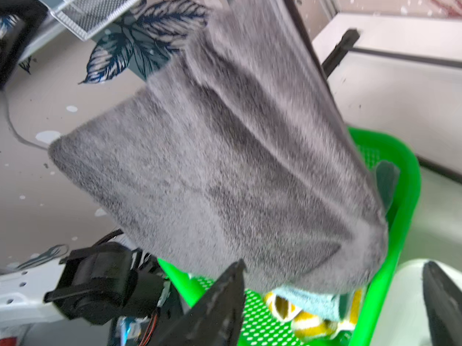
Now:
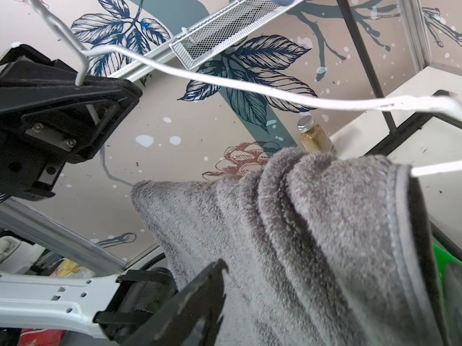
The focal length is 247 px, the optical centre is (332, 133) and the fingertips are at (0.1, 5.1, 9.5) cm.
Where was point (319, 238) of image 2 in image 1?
[238, 57]
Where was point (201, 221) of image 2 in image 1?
[139, 129]
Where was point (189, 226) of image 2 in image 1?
[127, 148]
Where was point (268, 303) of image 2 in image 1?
[216, 157]
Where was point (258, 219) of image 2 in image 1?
[192, 81]
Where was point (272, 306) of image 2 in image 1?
[220, 157]
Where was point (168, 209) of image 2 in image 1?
[101, 138]
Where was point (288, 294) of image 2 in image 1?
[231, 128]
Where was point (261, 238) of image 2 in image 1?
[199, 93]
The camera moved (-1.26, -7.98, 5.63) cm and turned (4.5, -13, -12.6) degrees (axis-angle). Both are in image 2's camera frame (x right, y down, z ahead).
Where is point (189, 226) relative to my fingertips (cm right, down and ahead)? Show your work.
Same point in image 1: (127, 148)
Lens distortion: small
With the camera's turn undone = (127, 148) rotated by (-4.5, 13, 12.6) degrees = (207, 131)
Shift in y = 131 - 226 = -95 px
Pixels from centre = 131 - 133 = -2 px
Depth = (focal length * move down - pixels from centre * move ahead) / shift = (247 * (-7.98) - (-2) * 5.63) / (-95) = (-1971.06 - (-11.26)) / (-95) = -1959.8 / (-95) = 20.6 cm
Right of the camera ~ -12.0 cm
Down from the camera ~ 7.3 cm
Offset = (right, down, depth) - fingertips = (-12.0, 7.3, 20.6) - (0.1, 5.1, 9.5) = (-12.1, 2.2, 11.1) cm
Between the fingers? no
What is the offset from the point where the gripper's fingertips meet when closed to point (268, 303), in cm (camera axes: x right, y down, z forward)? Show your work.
Same point in image 1: (216, 157)
Lens distortion: small
With the camera's turn undone = (216, 157) rotated by (-4.5, 13, 12.6) degrees = (274, 156)
Shift in y = 156 - 303 = -147 px
Pixels from centre = 156 - 133 = 23 px
Depth = (focal length * move down - pixels from centre * move ahead) / shift = (247 * (-7.98) - 23 * 5.63) / (-147) = (-1971.06 - 129.49) / (-147) = -2100.55 / (-147) = 14.3 cm
Right of the camera ~ -3.7 cm
Down from the camera ~ 9.2 cm
Offset = (right, down, depth) - fingertips = (-3.7, 9.2, 14.3) - (0.1, 5.1, 9.5) = (-3.8, 4.1, 4.8) cm
Between the fingers? no
